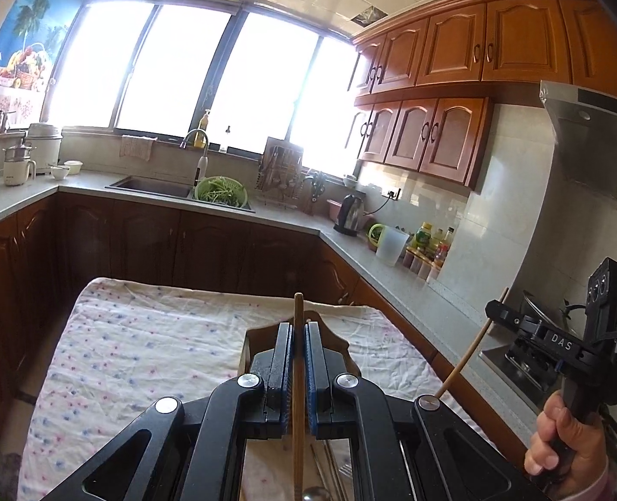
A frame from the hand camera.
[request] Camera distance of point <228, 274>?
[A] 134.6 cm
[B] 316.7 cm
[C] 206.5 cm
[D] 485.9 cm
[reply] A
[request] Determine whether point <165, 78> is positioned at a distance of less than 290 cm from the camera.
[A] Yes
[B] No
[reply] A
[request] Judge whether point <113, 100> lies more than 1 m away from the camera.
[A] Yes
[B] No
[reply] A
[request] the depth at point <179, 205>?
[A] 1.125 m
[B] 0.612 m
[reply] A
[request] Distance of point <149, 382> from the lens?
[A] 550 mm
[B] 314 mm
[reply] B
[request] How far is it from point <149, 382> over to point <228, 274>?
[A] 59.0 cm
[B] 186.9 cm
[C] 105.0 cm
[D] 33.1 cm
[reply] C
